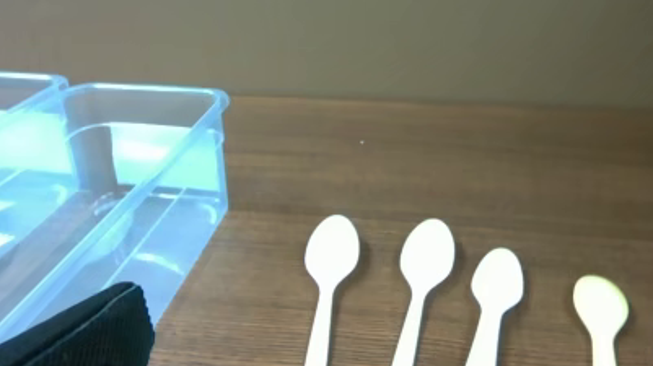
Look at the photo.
[request] Quick one: fingertip distance to the container at (144, 202)? Say it as you would aloud.
[reply] Twenty-four centimetres
